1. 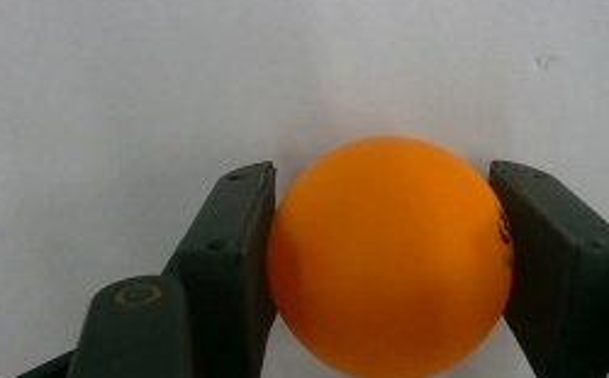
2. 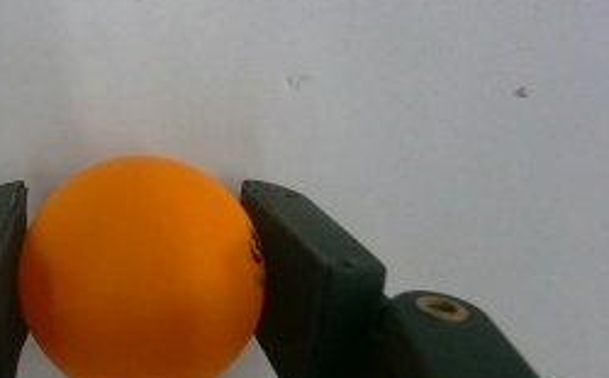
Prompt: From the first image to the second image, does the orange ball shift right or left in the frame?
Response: left

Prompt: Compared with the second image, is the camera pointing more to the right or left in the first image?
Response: left

